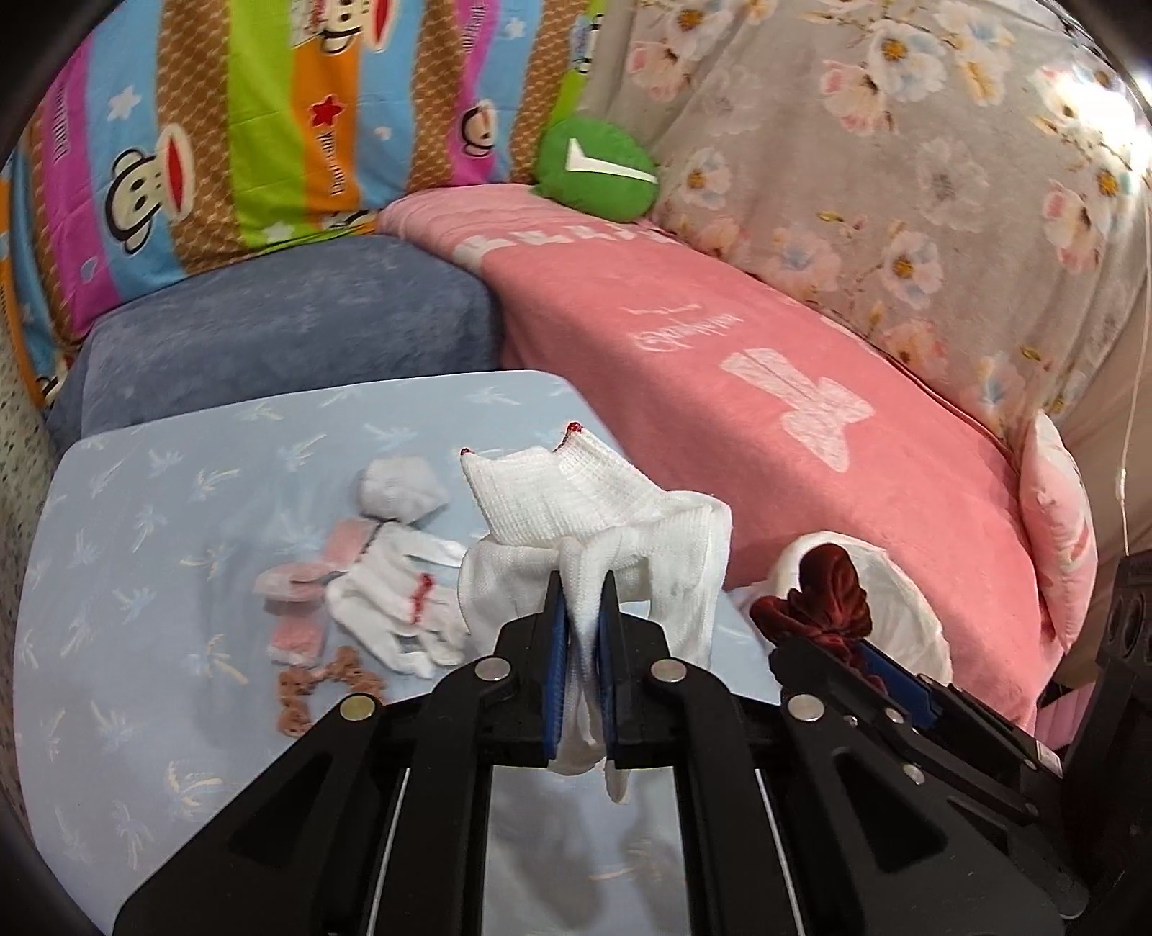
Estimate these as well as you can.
Prompt: In a camera coordinate system whose z axis points into the scene, would the balled white sock seen at (400, 490) sit at a lower z than the white knit glove?
Response: no

Prompt: If the balled white sock seen at (400, 490) is handed over to where the white knit glove sits, which way does it travel in the image, left or right?
Response: right

Prompt: Going by the picture, should the balled white sock seen at (400, 490) be shifted left or right to make it less off-centre?
Response: right

Prompt: For someone behind the camera facing the same way, is the blue-grey cushion seen at (289, 339) on their left-hand side?
Response: yes

